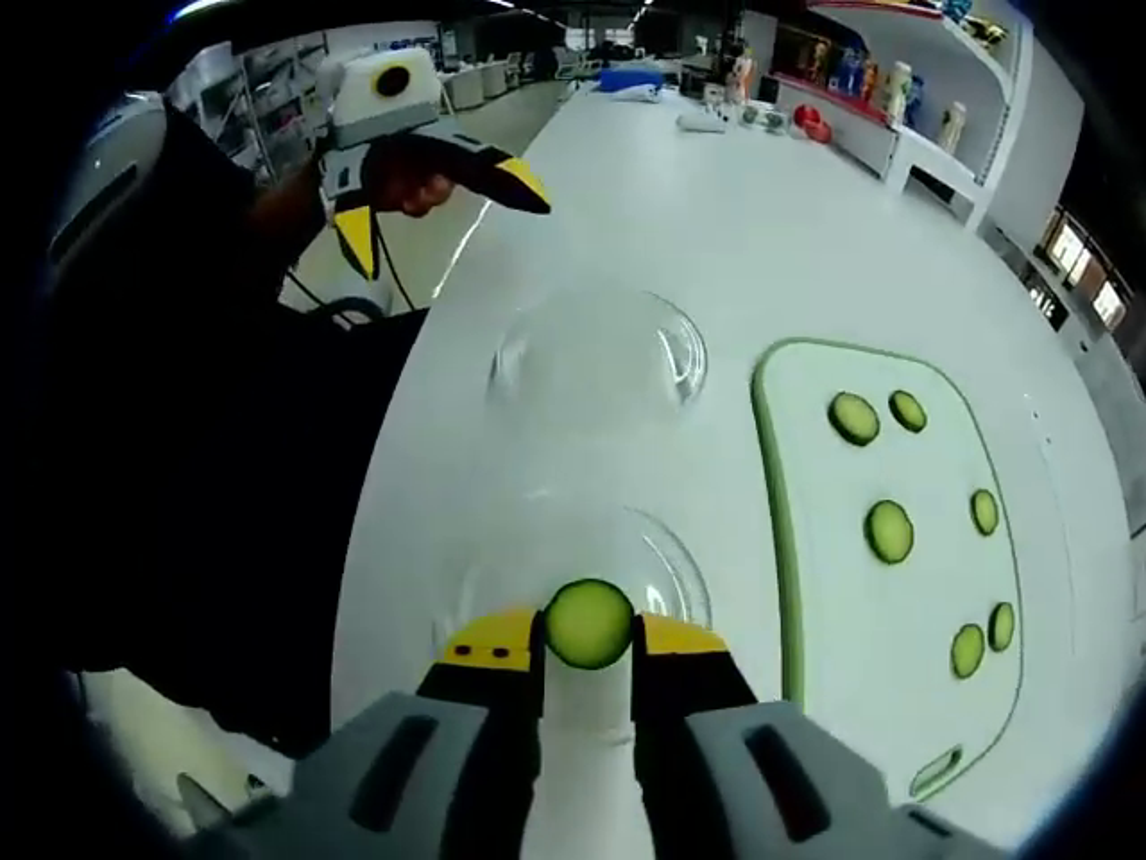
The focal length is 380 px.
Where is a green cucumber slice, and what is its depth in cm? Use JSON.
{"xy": [853, 416], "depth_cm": 17.2}
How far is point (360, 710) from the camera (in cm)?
10.8
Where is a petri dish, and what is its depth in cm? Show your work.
Pixel: (598, 359)
Edges: (493, 361), (706, 361)
Apparent size = 706 − 493 = 213 px
Physical size ≈ 12.0 cm
Distance = focal length × physical size / apparent size = 380 × 12.0 / 213 = 21.4 cm
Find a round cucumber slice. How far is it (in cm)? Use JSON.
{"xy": [889, 529], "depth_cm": 13.9}
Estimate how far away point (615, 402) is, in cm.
19.1
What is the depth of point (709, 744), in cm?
4.5
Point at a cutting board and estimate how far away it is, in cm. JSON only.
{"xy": [872, 626], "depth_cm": 12.1}
